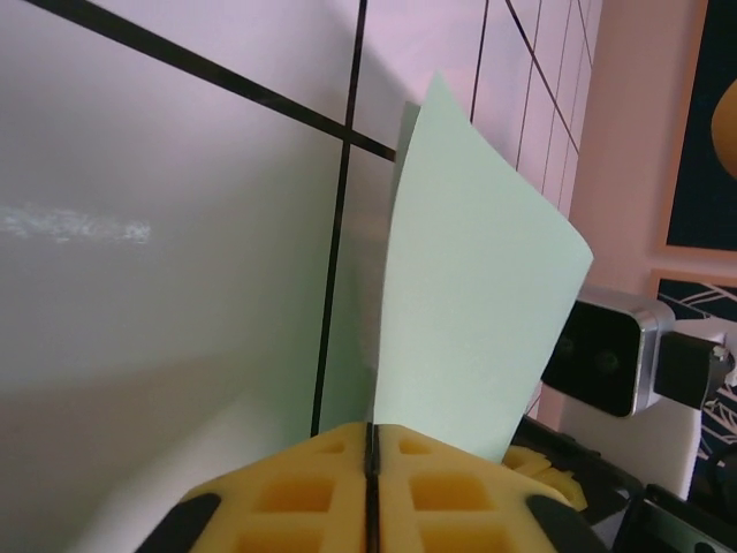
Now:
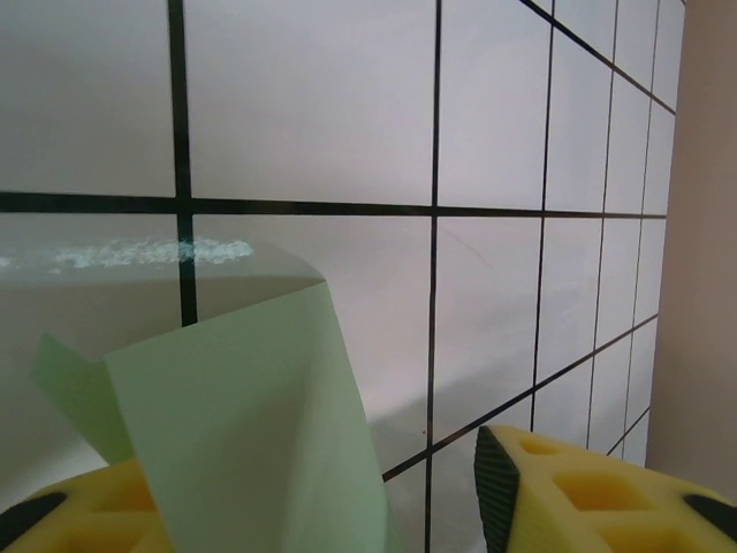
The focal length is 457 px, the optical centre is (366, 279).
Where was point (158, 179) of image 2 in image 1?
[339, 107]
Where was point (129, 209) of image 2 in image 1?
[321, 126]
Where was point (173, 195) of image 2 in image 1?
[344, 123]
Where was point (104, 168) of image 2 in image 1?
[314, 87]
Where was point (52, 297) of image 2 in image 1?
[273, 186]
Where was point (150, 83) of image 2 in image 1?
[346, 26]
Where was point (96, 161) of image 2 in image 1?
[312, 80]
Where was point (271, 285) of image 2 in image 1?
[379, 218]
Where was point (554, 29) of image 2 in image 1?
[533, 62]
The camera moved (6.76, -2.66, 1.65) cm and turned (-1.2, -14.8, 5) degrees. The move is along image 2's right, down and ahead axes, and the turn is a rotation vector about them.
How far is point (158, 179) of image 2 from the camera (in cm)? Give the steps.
Match in image 1: (339, 107)
Lens distortion: small
Without the rotation = (339, 107) rotated by (1.2, 14.8, -5) degrees = (443, 91)
Disparity in x = 443 - 158 = 285 px
Pixels from centre = 443 - 366 = 77 px
Depth = (focal length * move right - pixels from centre * move ahead) / disparity = (457 * 6.76 - 77 * 1.65) / 285 = (3089.32 - 127.05) / 285 = 2962.27 / 285 = 10.4 cm
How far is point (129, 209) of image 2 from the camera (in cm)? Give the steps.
Match in image 1: (321, 126)
Lens distortion: small
Without the rotation = (321, 126) rotated by (1.2, 14.8, -5) degrees = (426, 114)
Disparity in x = 426 - 129 = 297 px
Pixels from centre = 426 - 366 = 60 px
Depth = (focal length * move right - pixels from centre * move ahead) / disparity = (457 * 6.76 - 60 * 1.65) / 297 = (3089.32 - 99) / 297 = 2990.32 / 297 = 10.1 cm
